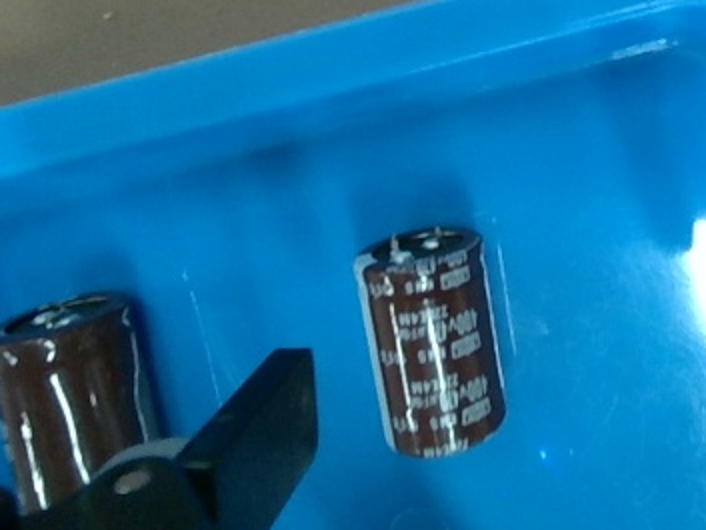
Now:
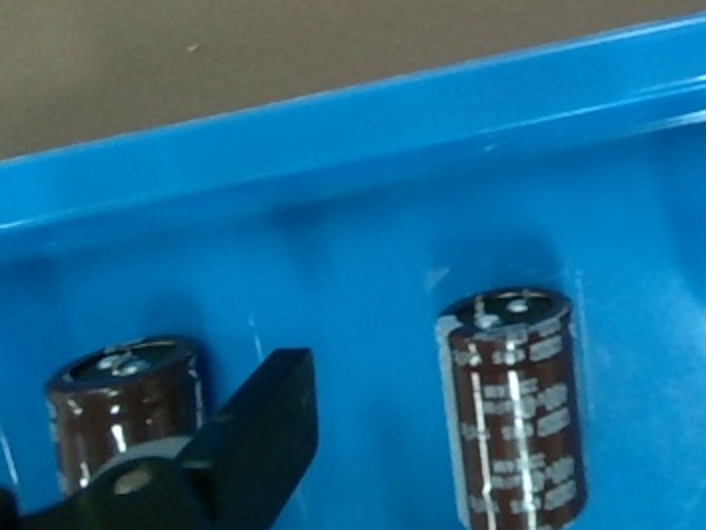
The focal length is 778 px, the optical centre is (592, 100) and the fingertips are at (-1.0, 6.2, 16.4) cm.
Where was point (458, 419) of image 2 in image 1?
[378, 347]
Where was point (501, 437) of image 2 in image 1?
[417, 360]
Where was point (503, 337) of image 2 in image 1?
[413, 268]
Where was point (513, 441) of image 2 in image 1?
[428, 364]
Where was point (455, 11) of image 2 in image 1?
out of view
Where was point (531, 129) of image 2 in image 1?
[446, 71]
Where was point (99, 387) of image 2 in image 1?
[33, 338]
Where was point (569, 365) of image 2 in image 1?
[479, 294]
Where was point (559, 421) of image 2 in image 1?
[470, 344]
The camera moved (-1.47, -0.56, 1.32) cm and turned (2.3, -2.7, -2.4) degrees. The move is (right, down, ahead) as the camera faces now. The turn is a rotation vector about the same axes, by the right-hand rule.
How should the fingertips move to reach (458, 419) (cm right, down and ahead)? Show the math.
Match in image 1: (378, 347)
Lens distortion: small
Corrected for the turn = (378, 347) rotated by (-2.3, 2.7, 2.4) degrees = (404, 370)
Parallax in x = 404 - 458 = -54 px
Pixels from centre = 404 - 592 = -188 px
Depth = (focal length * move right - pixels from centre * move ahead) / parallax = (778 * (-1.47) - (-188) * 1.32) / (-54) = (-1143.66 - (-248.16)) / (-54) = -895.5 / (-54) = 16.6 cm
Right of the camera = (x - centre x) * depth / focal length = (458 - 592) * 16.6 / 778 = -2.9 cm
Down from the camera = (y - centre y) * depth / focal length = (419 - 100) * 16.6 / 778 = 6.8 cm
From the fingertips = (right, down, depth) - fingertips = (-2.9, 6.8, 16.6) - (-1.0, 6.2, 16.4) = (-1.9, 0.6, 0.2) cm
Between the fingers? yes
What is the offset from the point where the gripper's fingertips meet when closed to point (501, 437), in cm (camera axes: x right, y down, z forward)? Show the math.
Match in image 1: (417, 360)
Lens distortion: small
Corrected for the turn = (417, 360) rotated by (-2.3, 2.7, 2.4) degrees = (442, 386)
Parallax in x = 442 - 501 = -59 px
Pixels from centre = 442 - 592 = -150 px
Depth = (focal length * move right - pixels from centre * move ahead) / parallax = (778 * (-1.47) - (-150) * 1.32) / (-59) = (-1143.66 - (-198)) / (-59) = -945.66 / (-59) = 16.0 cm
Right of the camera = (x - centre x) * depth / focal length = (501 - 592) * 16.0 / 778 = -1.9 cm
Down from the camera = (y - centre y) * depth / focal length = (437 - 100) * 16.0 / 778 = 6.9 cm
From the fingertips = (right, down, depth) - fingertips = (-1.9, 6.9, 16.0) - (-1.0, 6.2, 16.4) = (-0.9, 0.7, -0.4) cm
Between the fingers? yes
